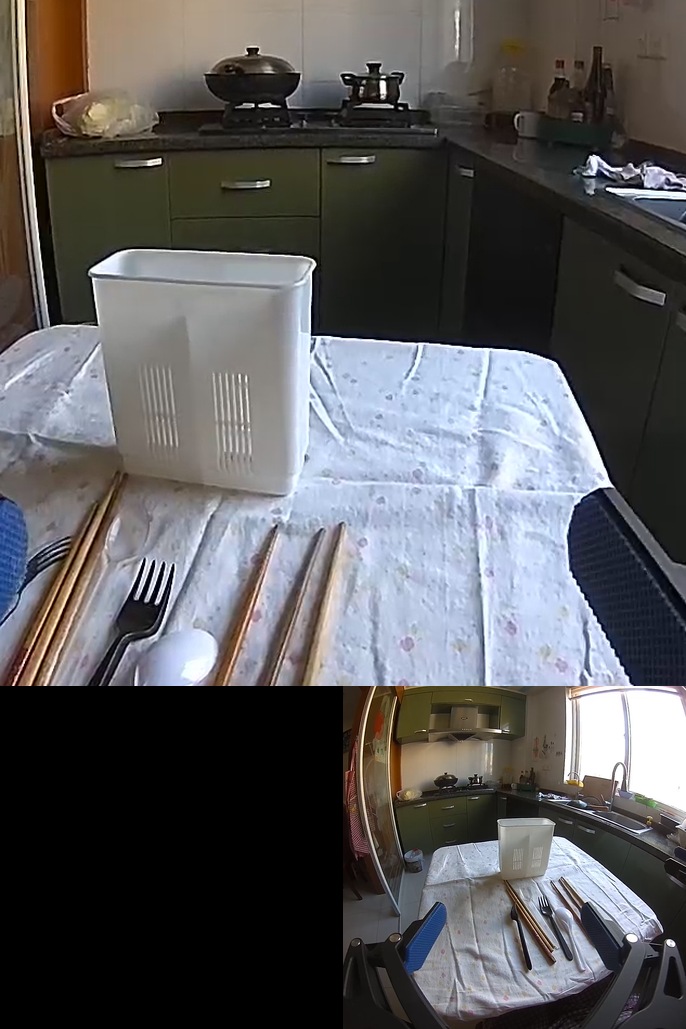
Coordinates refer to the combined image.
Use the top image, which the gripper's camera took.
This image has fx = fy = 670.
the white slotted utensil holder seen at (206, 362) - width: 14 cm
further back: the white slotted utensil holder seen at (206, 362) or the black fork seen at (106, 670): the white slotted utensil holder
